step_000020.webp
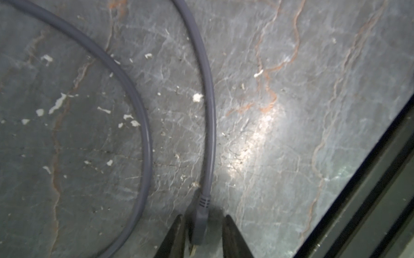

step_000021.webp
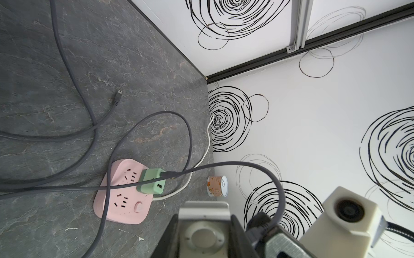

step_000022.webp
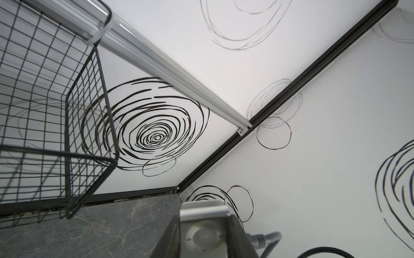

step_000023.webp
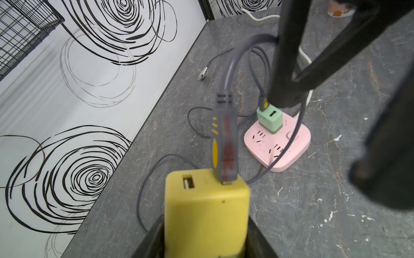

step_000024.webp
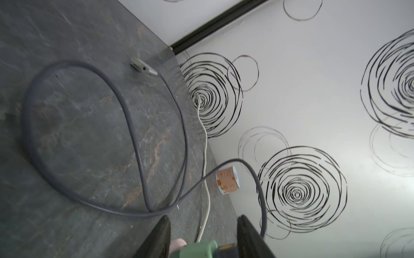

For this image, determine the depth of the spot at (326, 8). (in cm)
52.1 cm, roughly.
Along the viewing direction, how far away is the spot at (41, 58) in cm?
Around 13.7 cm.
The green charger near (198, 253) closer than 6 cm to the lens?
No
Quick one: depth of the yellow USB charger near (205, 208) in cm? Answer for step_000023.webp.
6.8 cm.
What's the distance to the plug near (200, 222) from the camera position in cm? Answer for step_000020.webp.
9.2 cm, roughly.
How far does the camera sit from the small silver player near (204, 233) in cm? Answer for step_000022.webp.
Close to 8.1 cm.
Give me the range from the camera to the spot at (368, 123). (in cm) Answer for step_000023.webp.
Looks like 27.1 cm.
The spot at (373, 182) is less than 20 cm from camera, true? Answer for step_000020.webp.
Yes
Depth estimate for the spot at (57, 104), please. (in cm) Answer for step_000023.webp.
Looks like 38.9 cm.
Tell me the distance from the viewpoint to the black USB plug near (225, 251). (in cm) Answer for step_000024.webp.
14.3 cm, roughly.
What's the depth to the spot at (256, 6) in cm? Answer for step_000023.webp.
Looks like 61.1 cm.
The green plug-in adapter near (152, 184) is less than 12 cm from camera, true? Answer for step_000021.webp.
No
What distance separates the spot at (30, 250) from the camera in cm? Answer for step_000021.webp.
The camera is 17.4 cm from the spot at (30, 250).
